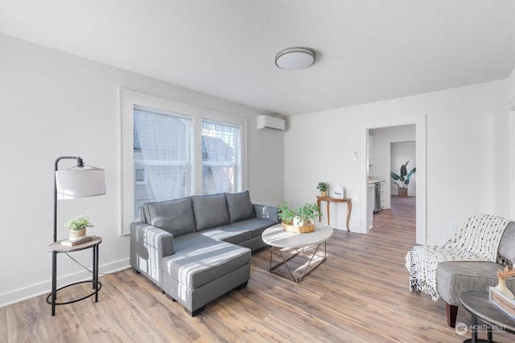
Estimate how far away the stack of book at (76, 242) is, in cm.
203.8
